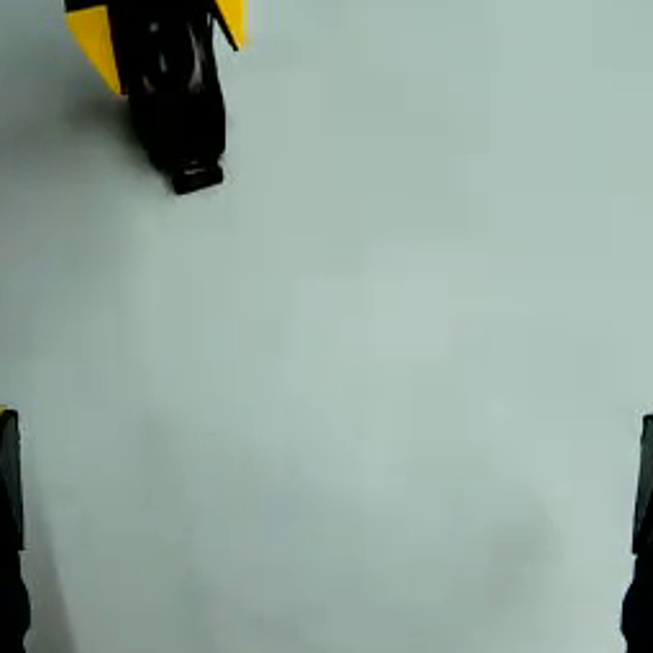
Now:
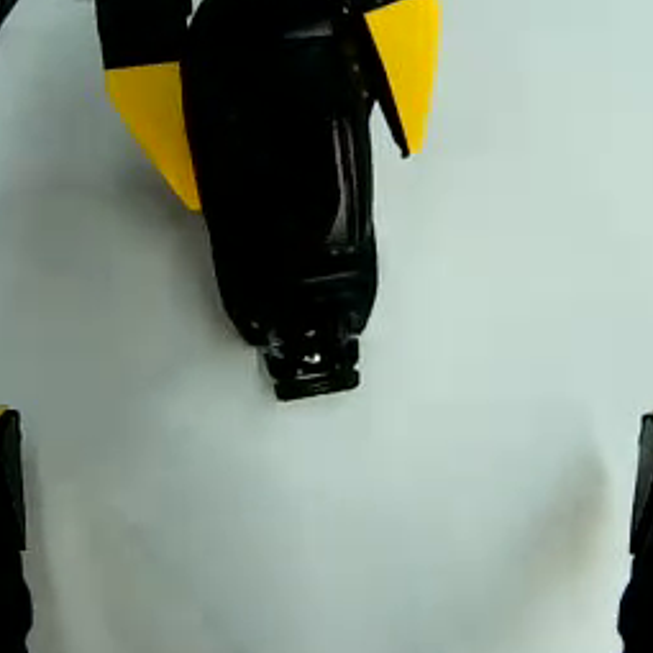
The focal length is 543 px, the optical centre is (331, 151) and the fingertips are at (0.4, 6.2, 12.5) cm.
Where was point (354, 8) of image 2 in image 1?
out of view
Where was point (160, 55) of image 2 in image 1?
[95, 2]
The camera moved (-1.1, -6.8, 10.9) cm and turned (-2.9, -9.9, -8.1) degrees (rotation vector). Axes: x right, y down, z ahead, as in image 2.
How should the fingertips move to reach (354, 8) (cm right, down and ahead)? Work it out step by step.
In image 1: out of view, so can't triangulate
Depth ≈ 13.4 cm
Right of the camera = (x - centre x) · depth / focal length = (354 - 331) · 13.4 / 543 = 0.6 cm
Down from the camera = (y - centre y) · depth / focal length = (8 - 151) · 13.4 / 543 = -3.5 cm
Offset = (right, down, depth) - fingertips = (0.6, -3.5, 13.4) - (0.4, 6.2, 12.5) = (0.2, -9.7, 0.9) cm
Between the fingers? no
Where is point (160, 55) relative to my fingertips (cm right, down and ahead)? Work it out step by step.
In image 1: (95, 2)
Lens distortion: too large to triangulate
Depth ≈ 13.1 cm
Right of the camera ≈ -4.3 cm
Down from the camera ≈ -2.4 cm
Offset = (right, down, depth) - fingertips = (-4.3, -2.4, 13.1) - (0.4, 6.2, 12.5) = (-4.7, -8.6, 0.6) cm
Between the fingers? no
